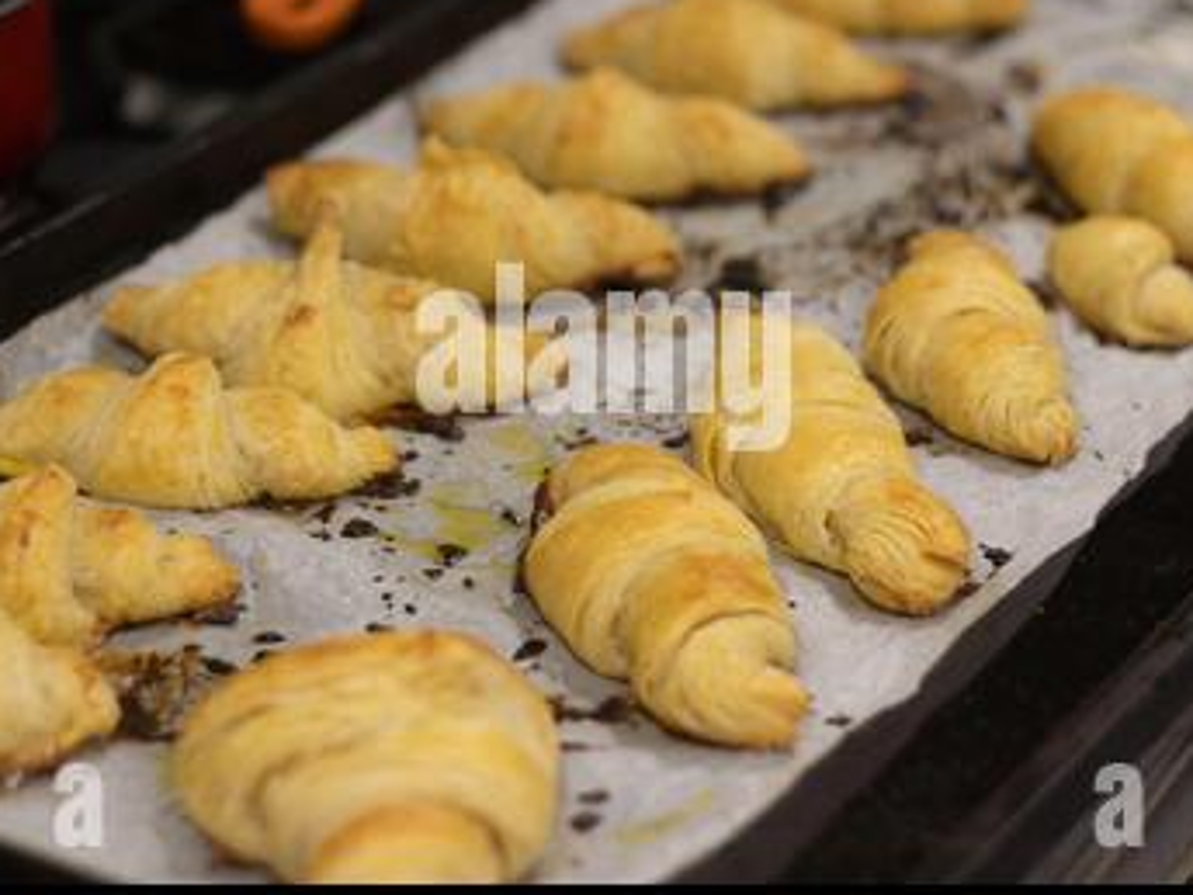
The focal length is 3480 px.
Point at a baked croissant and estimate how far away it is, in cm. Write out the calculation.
Position in the image: (310, 331)
Edges: (109, 303), (525, 362)
Apparent span = sqrt((525 - 109)^2 + (362 - 303)^2) = 420 px
Real span ≈ 11.6 cm
Distance from the camera = focal length * real span / apparent span = 3480 * 11.6 / 420 = 96.1 cm
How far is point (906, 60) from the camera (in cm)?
116.5
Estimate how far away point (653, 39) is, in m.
1.134
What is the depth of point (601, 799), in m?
0.818
